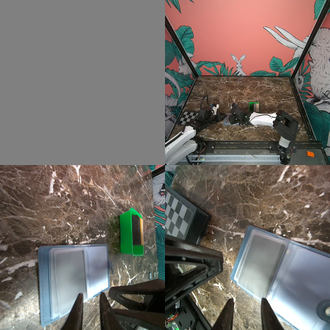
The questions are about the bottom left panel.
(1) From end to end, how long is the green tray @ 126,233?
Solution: 12.6 cm.
